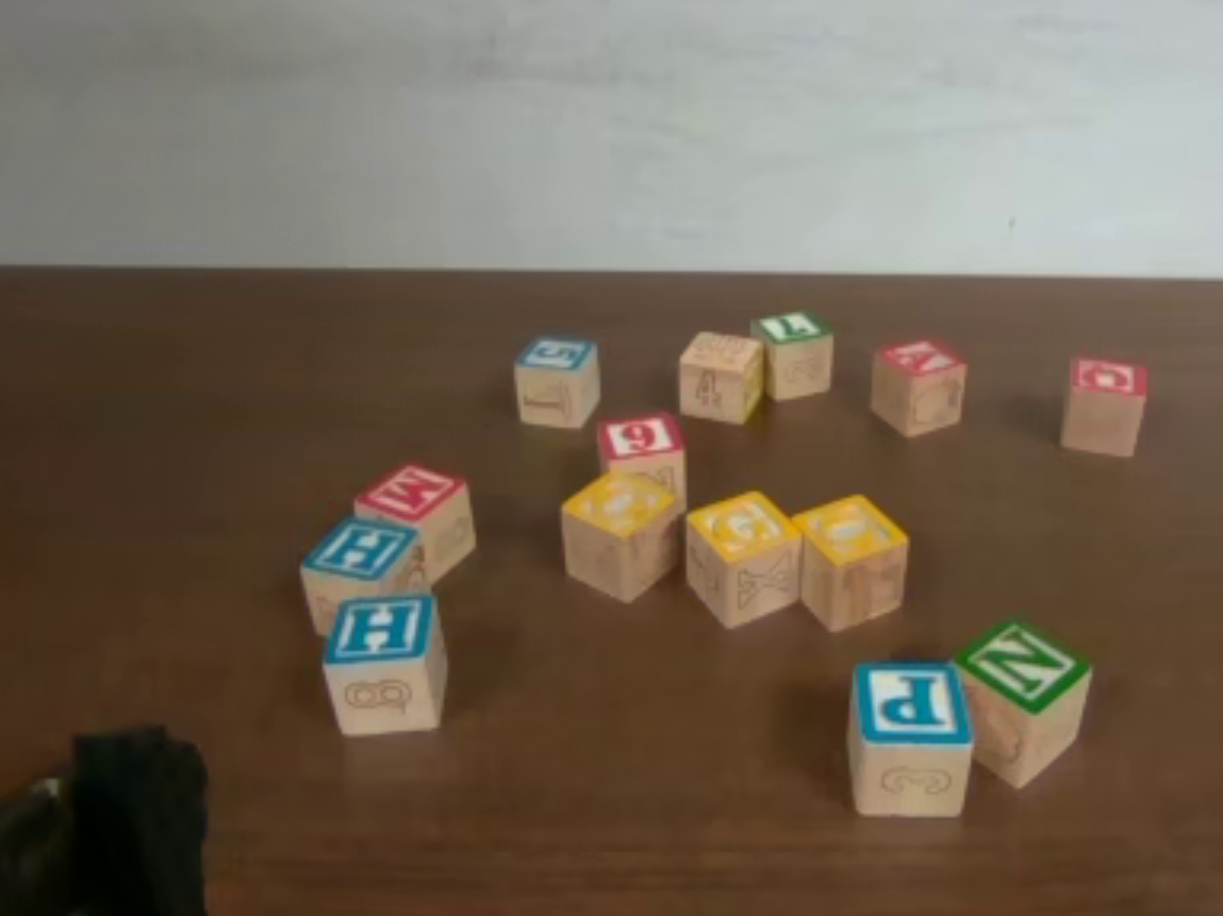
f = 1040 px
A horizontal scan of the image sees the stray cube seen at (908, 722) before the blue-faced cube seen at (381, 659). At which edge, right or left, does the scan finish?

Left.

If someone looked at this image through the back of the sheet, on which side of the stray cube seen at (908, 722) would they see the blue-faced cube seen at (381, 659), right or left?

Right.

